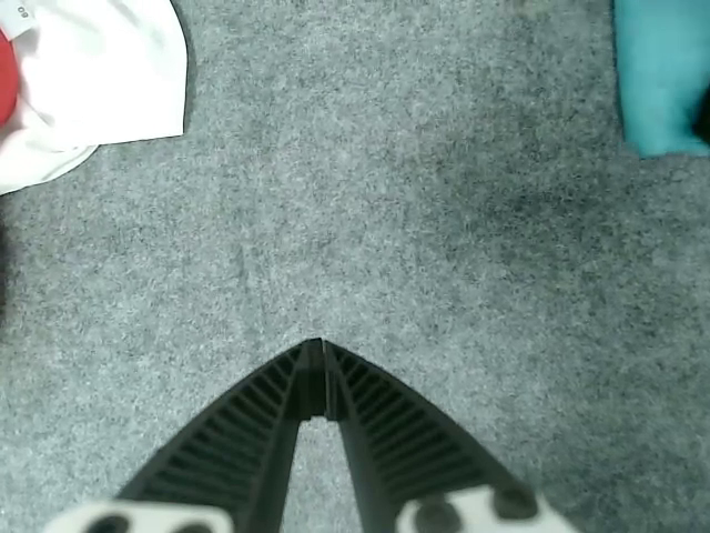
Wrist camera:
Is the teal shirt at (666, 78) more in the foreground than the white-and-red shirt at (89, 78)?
Yes
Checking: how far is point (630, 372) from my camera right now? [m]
It's about 0.220 m away.
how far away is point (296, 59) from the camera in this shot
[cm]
24.4 cm or so.
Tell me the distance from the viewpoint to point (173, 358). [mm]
Somewhere near 253 mm.
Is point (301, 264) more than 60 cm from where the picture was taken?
No
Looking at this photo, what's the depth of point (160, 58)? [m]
Maybe 0.241 m.
